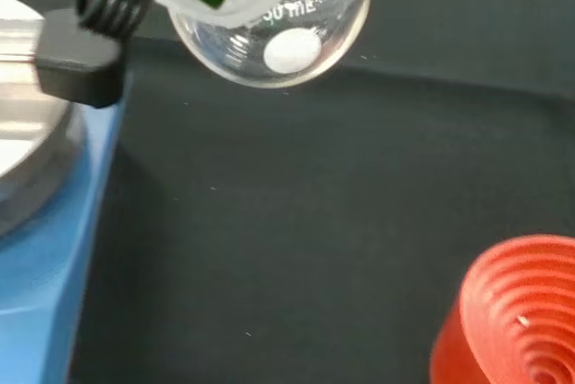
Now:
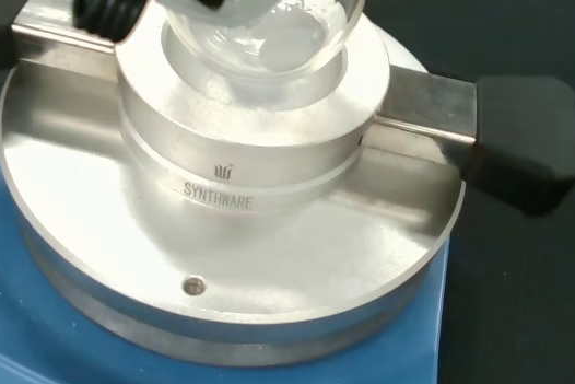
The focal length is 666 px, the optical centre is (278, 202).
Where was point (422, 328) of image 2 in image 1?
[64, 223]
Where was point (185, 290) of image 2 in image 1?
out of view
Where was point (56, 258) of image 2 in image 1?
out of view
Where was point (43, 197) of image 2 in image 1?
out of view
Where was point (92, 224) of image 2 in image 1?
out of view
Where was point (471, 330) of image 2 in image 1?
[175, 236]
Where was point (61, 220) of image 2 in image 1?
out of view
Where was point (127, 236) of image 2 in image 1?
out of view
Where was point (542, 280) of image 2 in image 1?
[240, 186]
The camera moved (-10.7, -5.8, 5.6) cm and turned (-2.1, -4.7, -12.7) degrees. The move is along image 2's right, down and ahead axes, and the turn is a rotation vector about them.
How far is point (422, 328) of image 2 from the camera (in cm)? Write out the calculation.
Same point in image 1: (64, 223)
Lens distortion: small
With the camera's turn undone = (64, 223) rotated by (2.1, 4.7, 12.7) degrees = (126, 158)
Disparity in x = 126 - 422 = -296 px
Pixels from centre = 126 - 278 = -152 px
Depth = (focal length × move right - pixels from centre × move ahead) / disparity = (666 × (-10.7) - (-152) × 5.6) / (-296) = (-7126.2 - (-851.2)) / (-296) = -6275 / (-296) = 21.2 cm
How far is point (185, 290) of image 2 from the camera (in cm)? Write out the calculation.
Same point in image 1: out of view, so can't triangulate
Estimated depth ≈ 17.1 cm
